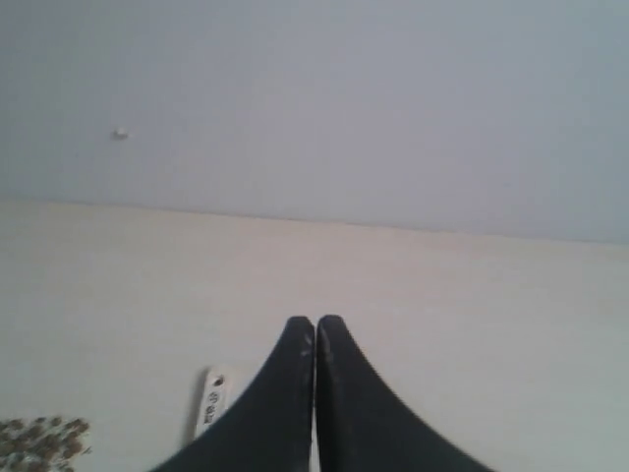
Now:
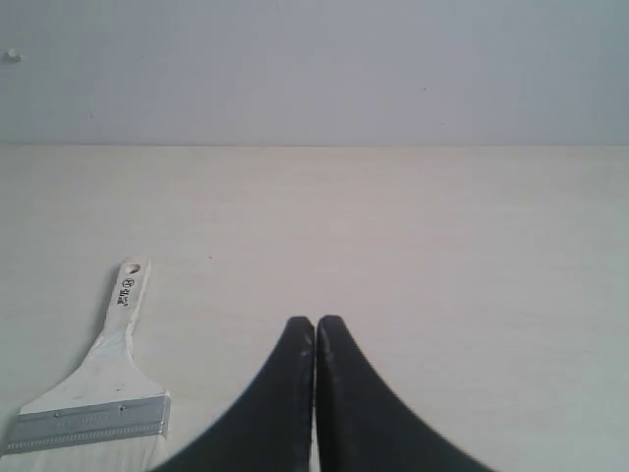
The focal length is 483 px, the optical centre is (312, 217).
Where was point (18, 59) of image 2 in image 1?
[125, 136]
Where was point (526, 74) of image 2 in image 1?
[618, 179]
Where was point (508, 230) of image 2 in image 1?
[588, 360]
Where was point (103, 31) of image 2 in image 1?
[202, 119]
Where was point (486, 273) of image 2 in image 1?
[563, 417]
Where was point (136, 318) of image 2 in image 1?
hidden
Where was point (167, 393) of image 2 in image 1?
out of view
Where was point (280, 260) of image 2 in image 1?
hidden
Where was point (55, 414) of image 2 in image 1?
out of view
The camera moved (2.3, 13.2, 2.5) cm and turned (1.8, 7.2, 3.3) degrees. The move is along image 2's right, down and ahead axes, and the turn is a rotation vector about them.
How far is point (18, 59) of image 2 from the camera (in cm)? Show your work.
In image 1: (125, 136)
Lens distortion: small
Without the rotation = (125, 136) rotated by (-1.8, -7.2, -3.3) degrees = (48, 160)
Shift in y = 160 - 59 = 101 px
Pixels from centre = 160 - 217 = -57 px
Depth = (focal length × move down - pixels from centre × move ahead) / shift = (483 × 13.2 - (-57) × 2.5) / 101 = (6375.6 - (-142.5)) / 101 = 6518.1 / 101 = 64.5 cm
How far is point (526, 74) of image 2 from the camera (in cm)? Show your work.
In image 1: (618, 179)
Lens distortion: small
Without the rotation = (618, 179) rotated by (-1.8, -7.2, -3.3) degrees = (536, 182)
Shift in y = 182 - 74 = 108 px
Pixels from centre = 182 - 217 = -35 px
Depth = (focal length × move down - pixels from centre × move ahead) / shift = (483 × 13.2 - (-35) × 2.5) / 108 = (6375.6 - (-87.5)) / 108 = 6463.1 / 108 = 59.8 cm
